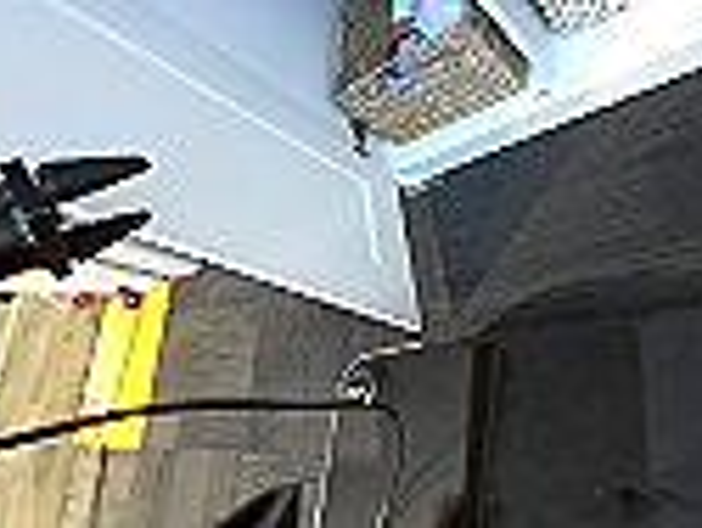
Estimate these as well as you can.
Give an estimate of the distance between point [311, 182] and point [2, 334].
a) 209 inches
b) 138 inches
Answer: b
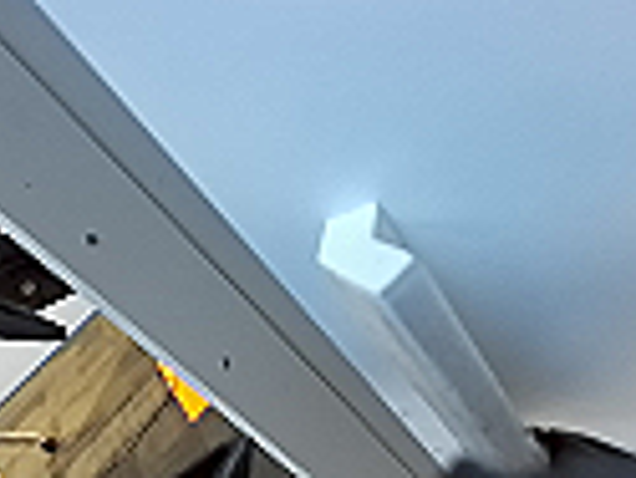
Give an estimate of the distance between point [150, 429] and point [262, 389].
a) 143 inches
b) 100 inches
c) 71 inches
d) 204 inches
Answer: c
